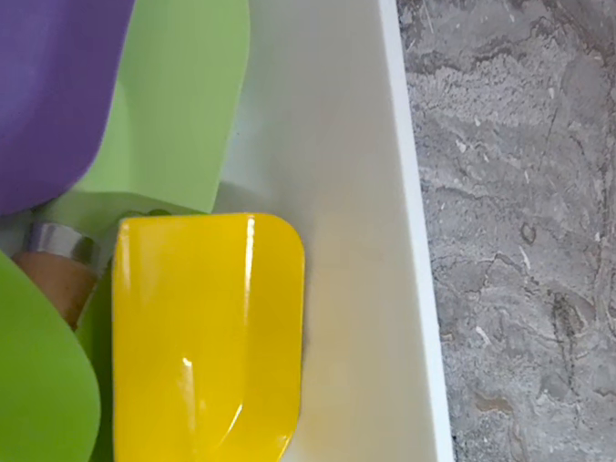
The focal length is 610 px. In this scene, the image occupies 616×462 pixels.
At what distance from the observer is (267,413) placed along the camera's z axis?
0.612 ft

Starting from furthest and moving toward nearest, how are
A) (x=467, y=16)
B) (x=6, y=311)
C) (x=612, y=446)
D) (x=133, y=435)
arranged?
(x=612, y=446)
(x=467, y=16)
(x=133, y=435)
(x=6, y=311)

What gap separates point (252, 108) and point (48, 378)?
4.19 inches

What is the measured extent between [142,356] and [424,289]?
0.076 metres

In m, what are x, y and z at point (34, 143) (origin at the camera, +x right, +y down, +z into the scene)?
(-0.066, -0.018, 0.162)

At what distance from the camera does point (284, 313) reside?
18.9 centimetres

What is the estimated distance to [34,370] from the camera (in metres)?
0.135

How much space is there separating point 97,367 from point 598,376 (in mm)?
301

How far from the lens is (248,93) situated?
0.211 metres

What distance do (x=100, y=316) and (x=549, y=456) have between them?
0.252 meters

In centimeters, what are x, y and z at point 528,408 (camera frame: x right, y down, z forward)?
(11.6, 8.8, 30.2)

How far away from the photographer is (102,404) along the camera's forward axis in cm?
15.2

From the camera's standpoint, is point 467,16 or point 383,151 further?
point 467,16

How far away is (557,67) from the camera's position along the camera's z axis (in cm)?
36.2

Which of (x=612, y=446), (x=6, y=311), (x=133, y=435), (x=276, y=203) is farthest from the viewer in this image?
(x=612, y=446)

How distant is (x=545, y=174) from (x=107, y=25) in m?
0.251

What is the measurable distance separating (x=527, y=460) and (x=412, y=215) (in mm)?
192

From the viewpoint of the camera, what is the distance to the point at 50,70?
163 mm

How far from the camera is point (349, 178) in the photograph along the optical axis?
0.593 feet

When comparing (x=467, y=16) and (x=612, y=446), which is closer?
(x=467, y=16)

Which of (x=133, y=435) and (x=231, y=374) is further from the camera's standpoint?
(x=231, y=374)

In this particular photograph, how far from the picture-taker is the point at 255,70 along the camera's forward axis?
209mm

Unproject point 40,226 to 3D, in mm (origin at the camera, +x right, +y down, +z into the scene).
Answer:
(-66, 0, 161)
